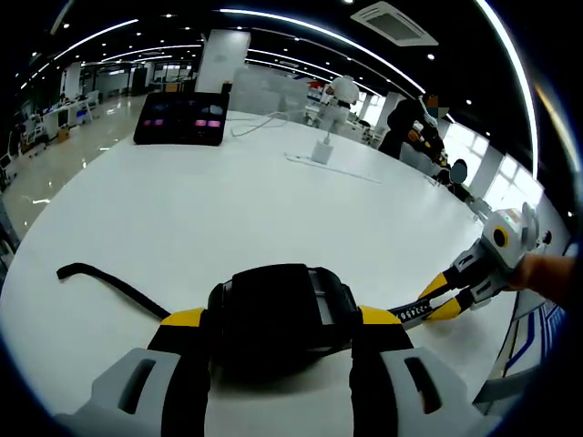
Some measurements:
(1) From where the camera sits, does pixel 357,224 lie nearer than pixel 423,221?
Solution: Yes.
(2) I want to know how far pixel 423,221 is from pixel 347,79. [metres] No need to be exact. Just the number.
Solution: 2.45
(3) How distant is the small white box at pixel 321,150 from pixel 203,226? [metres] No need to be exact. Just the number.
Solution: 0.36
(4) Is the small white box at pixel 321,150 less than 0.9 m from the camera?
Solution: Yes.
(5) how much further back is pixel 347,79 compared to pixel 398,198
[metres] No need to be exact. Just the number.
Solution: 1.47
